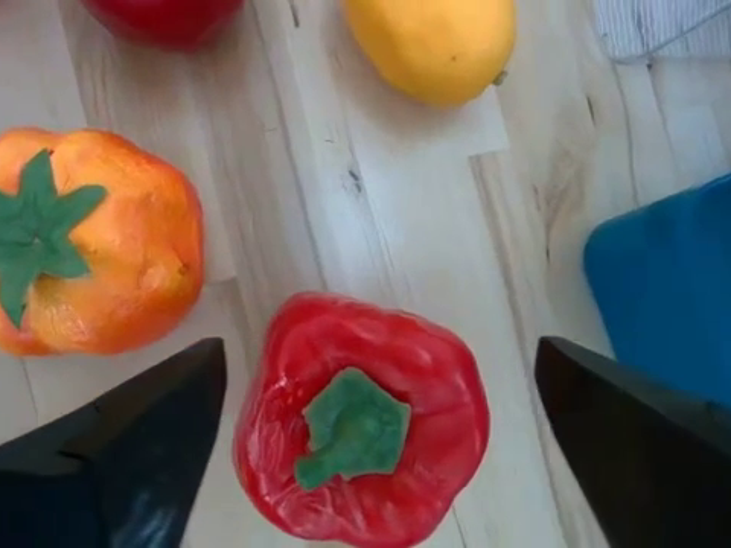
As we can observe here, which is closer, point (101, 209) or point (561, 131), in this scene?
point (101, 209)

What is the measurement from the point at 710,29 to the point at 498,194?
139 millimetres

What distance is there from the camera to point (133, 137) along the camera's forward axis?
194 millimetres

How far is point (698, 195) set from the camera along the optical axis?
17.0cm

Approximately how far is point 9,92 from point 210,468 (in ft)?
0.556

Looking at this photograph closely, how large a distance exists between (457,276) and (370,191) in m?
0.053

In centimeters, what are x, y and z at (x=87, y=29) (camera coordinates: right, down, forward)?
(-11.3, -9.9, 19.2)

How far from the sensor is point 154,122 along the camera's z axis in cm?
19.6

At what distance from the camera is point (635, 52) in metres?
0.240

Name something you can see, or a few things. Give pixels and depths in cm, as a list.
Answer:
- red pepper (361,434): 12.8 cm
- orange tomato (64,236): 13.0 cm

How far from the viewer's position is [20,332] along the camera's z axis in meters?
0.131

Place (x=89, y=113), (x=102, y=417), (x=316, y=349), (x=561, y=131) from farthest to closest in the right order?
(x=561, y=131) > (x=89, y=113) > (x=316, y=349) > (x=102, y=417)

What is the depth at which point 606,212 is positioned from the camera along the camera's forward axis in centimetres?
23.2

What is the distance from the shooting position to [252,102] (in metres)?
0.204

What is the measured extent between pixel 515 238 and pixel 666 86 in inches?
4.27

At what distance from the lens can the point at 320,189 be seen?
0.207 metres

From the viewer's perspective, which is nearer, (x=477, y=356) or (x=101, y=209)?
(x=101, y=209)

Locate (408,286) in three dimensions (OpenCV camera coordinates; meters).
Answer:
(0.018, 0.006, 0.212)
